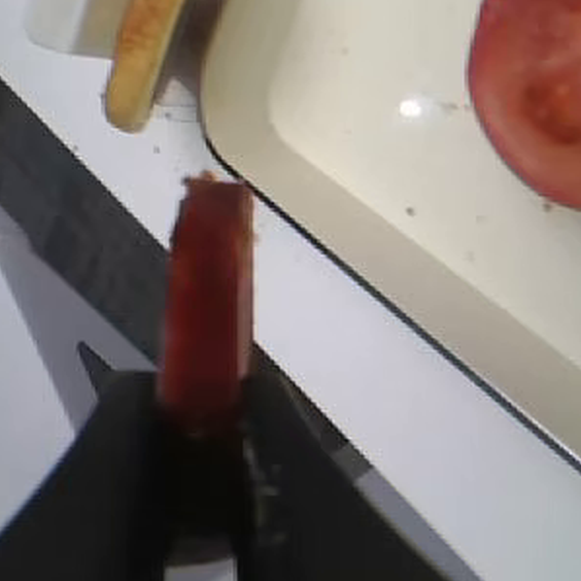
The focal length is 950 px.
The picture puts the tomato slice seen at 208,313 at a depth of 0.11 m.
